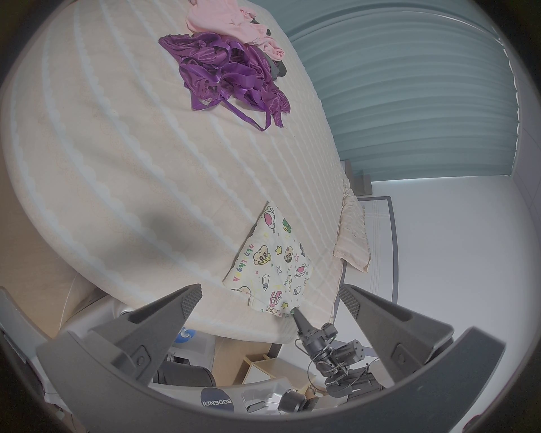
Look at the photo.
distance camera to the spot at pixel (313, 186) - 0.628 m
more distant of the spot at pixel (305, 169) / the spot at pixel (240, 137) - the spot at pixel (305, 169)
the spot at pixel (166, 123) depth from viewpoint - 0.179 m
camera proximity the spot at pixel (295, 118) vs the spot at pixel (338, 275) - the spot at pixel (295, 118)
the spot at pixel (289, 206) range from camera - 0.458 m
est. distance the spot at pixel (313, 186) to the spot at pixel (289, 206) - 0.238 m
